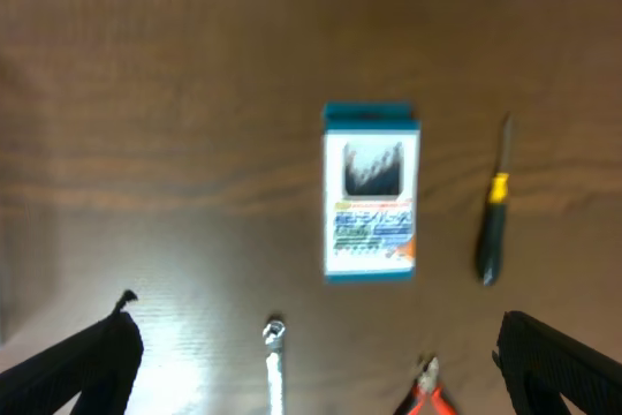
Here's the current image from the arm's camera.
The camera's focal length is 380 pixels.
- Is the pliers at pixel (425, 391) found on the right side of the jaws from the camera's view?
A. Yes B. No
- A. Yes
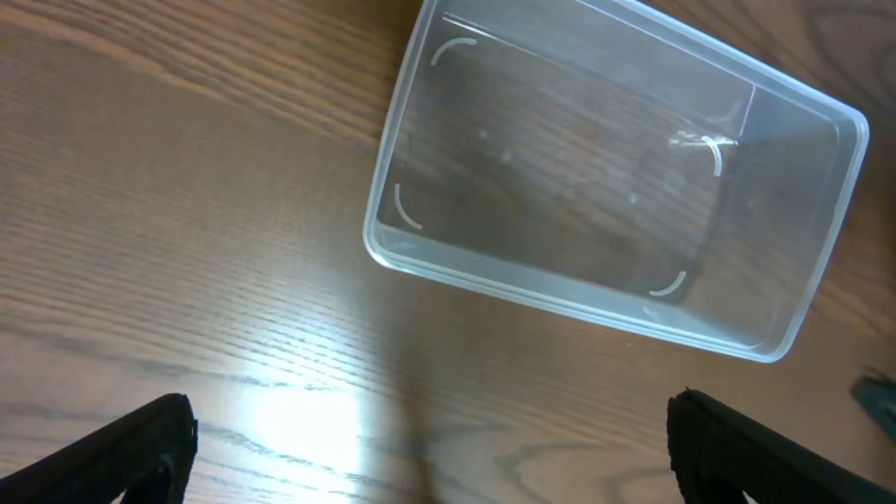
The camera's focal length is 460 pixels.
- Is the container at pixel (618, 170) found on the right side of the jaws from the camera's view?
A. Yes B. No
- A. Yes
